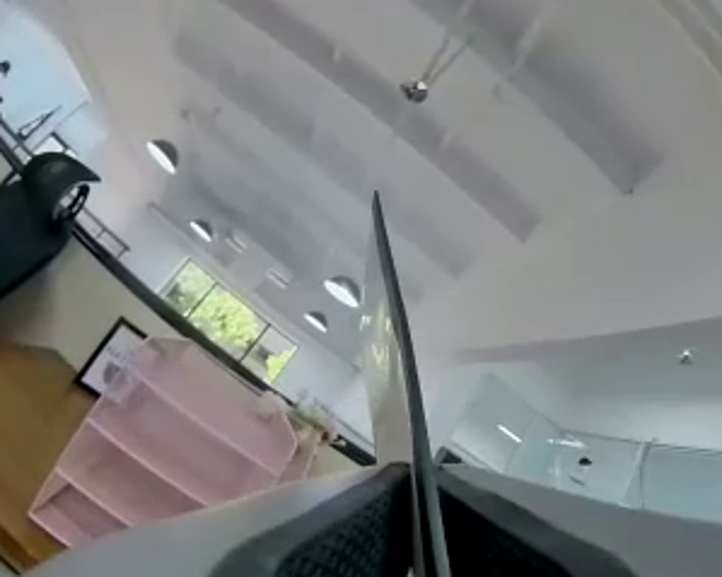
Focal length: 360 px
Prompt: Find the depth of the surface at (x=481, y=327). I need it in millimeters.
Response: 3319

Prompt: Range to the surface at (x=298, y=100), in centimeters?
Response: 433.3

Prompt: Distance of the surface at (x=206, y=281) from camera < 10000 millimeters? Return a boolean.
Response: True

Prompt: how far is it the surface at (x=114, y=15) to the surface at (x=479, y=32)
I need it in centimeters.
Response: 432.0

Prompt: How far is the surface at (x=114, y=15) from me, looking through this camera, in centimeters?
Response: 347.7

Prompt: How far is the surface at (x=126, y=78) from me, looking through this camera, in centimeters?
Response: 428.7

